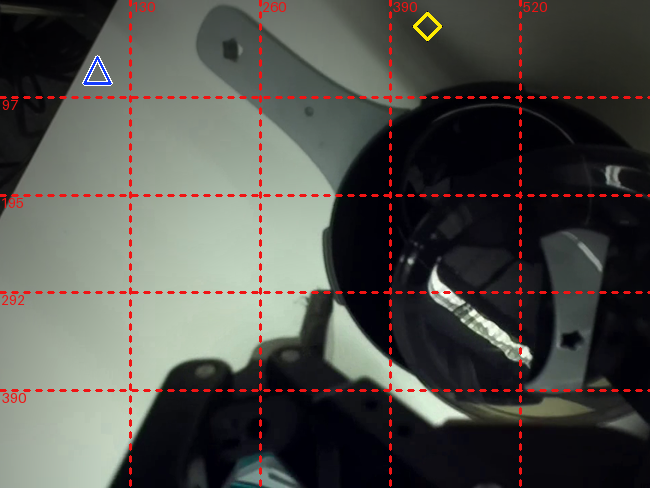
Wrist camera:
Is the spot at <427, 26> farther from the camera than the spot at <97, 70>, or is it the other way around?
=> The spot at <97, 70>.
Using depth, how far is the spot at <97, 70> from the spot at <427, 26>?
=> 190mm.
